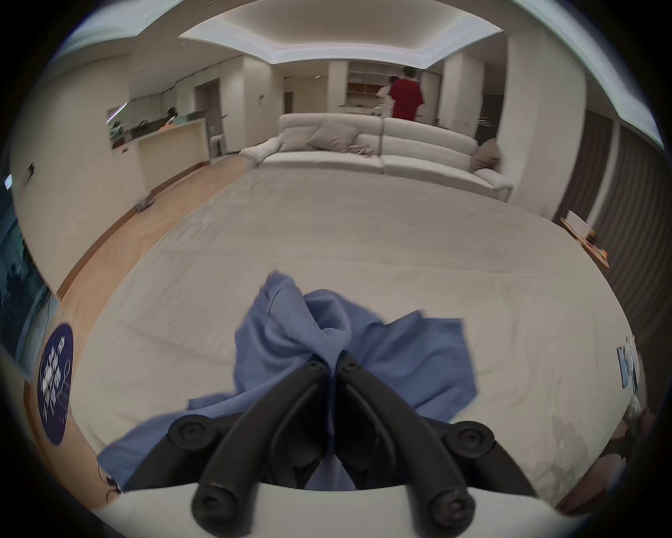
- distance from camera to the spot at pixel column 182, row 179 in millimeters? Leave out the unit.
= 2521
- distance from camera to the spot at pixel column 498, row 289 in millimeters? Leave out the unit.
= 324
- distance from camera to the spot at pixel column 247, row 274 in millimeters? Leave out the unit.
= 339
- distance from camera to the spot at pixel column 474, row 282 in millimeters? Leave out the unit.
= 336
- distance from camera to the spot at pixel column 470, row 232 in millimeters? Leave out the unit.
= 475
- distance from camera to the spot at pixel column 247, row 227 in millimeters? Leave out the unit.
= 454
